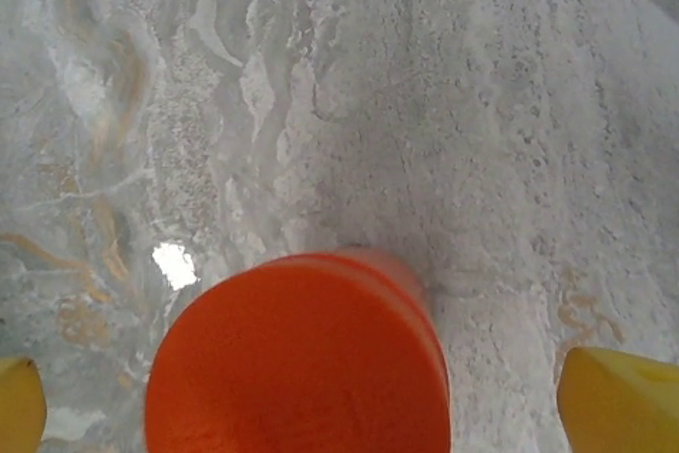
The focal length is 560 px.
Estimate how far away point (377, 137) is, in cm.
19.9
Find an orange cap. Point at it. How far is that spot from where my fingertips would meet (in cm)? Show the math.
Where the fingertips would meet: pixel (301, 379), depth ≈ 9.3 cm
Orange cap: pixel (298, 396), depth ≈ 8.7 cm
Forward = object depth - fingertip depth = 8.7 - 9.3 = -0.6 cm
Right of the fingertips ≈ -0.1 cm
Down from the fingertips ≈ 0.0 cm
Total distance = √(forward² + right² + down²) = √((-0.6)² + (-0.1)² + 0.0²) = 0.6 cm
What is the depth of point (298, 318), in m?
0.089
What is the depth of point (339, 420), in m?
0.085
